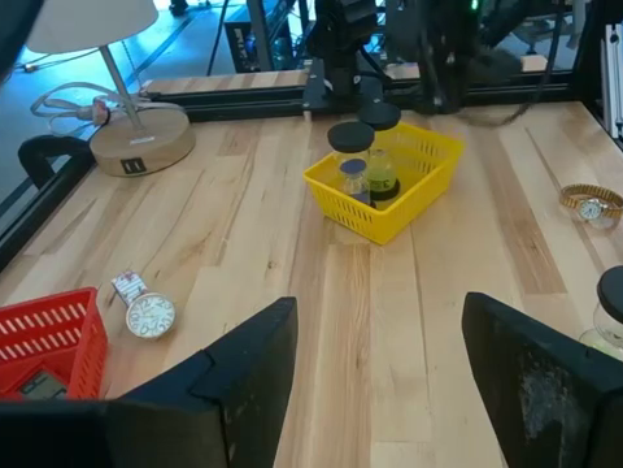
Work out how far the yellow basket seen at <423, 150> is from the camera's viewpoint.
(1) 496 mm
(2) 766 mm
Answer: 1
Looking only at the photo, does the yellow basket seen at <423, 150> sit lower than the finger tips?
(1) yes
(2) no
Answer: 2
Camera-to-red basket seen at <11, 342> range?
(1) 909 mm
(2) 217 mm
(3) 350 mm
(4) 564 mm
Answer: 3
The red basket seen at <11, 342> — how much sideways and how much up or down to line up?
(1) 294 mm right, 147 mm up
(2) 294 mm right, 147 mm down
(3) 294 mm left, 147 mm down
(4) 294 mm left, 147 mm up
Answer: 3
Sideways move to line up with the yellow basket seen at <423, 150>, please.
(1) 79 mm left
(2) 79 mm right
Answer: 2
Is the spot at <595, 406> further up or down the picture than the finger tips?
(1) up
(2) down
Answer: 2
